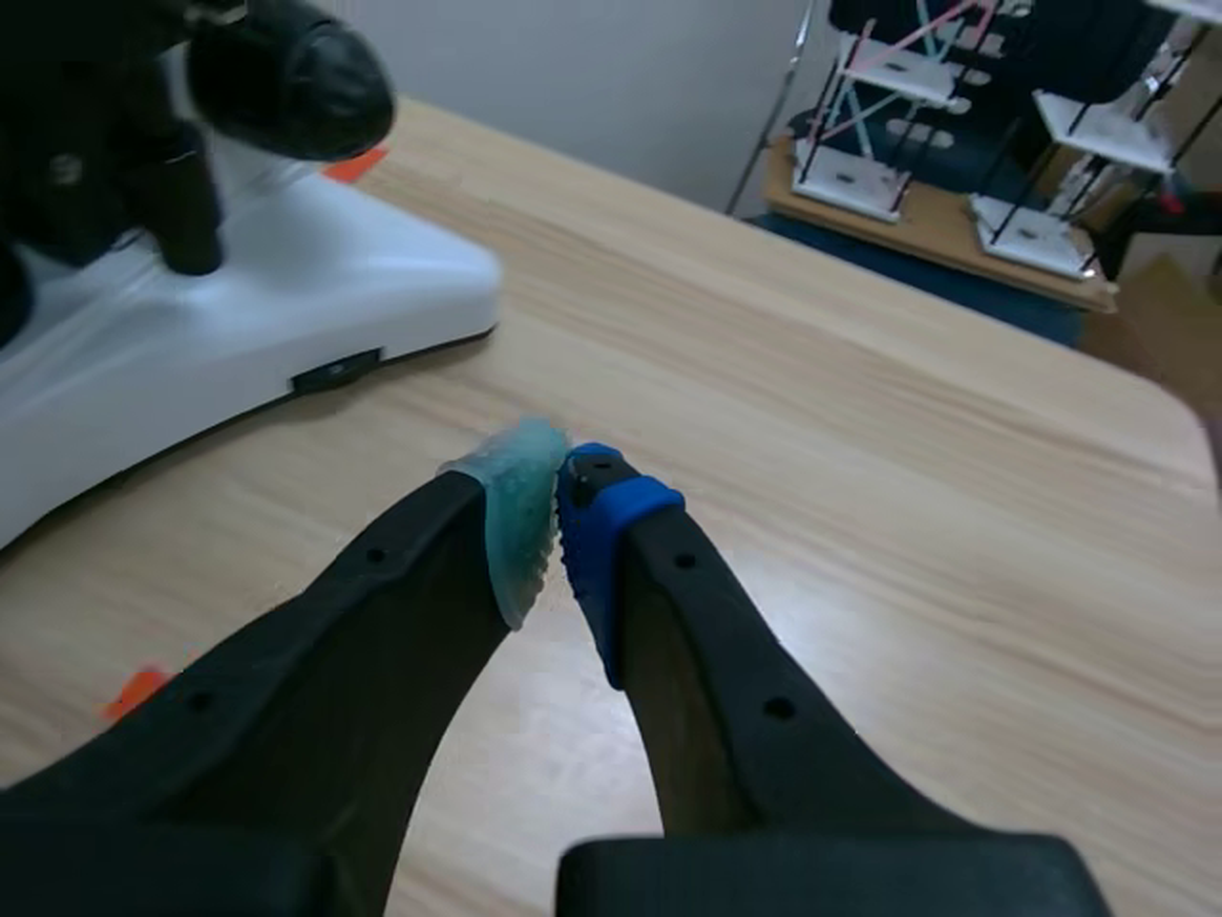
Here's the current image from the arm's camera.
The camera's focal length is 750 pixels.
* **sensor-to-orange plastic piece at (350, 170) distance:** 45.1 cm
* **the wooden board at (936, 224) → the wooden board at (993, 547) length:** 87.3 cm
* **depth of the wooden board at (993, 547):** 36.8 cm
